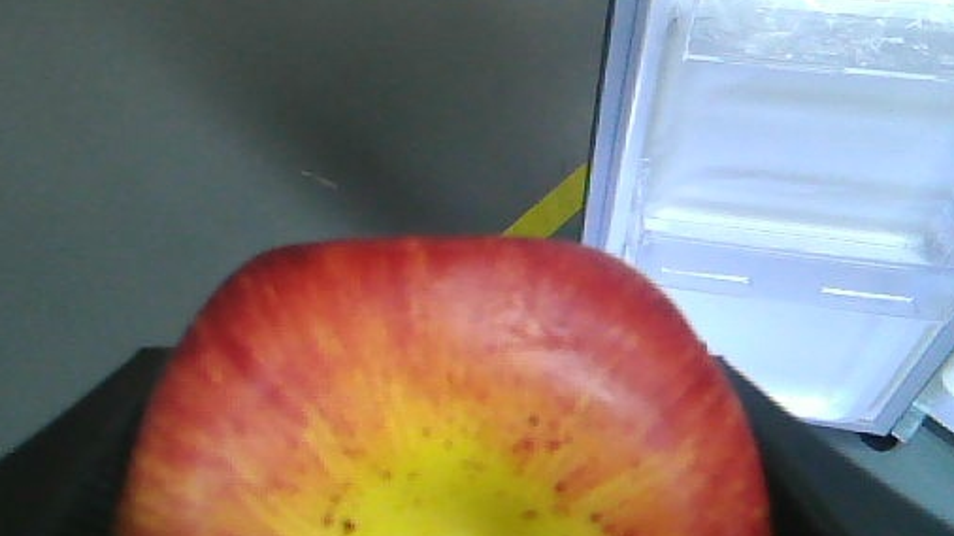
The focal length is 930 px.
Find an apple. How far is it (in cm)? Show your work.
Pixel: (423, 452)
Edge pixels: (132, 452), (756, 452)
Size in pixels = 756 - 132 = 624 px
True size ~ 6.0 cm
Distance = focal length * true size / size in pixels = 930 * 6.0 / 624 = 8.9 cm
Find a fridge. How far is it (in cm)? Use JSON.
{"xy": [817, 168], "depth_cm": 78.1}
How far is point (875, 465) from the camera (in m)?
1.132
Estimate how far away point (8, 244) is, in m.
1.397
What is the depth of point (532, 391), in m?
0.091
